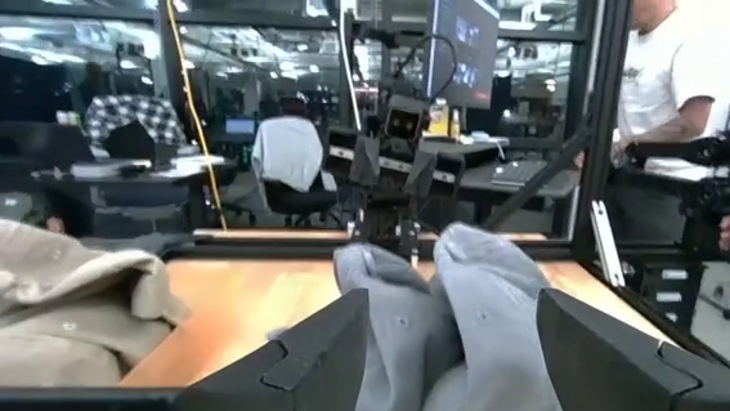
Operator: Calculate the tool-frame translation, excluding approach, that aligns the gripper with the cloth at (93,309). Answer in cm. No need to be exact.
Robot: 26 left / 11 down
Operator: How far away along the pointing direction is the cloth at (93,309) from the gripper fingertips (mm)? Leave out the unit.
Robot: 182
